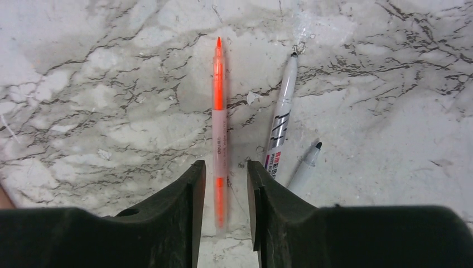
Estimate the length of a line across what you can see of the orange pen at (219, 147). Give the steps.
Actual size ≈ 14.8 cm
Edges: (218, 37), (220, 234)
Size in the image = sqrt((220 - 218)^2 + (234 - 37)^2) = 197 px
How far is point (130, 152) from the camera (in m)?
0.185
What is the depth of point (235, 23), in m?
0.151
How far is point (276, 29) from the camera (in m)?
0.150
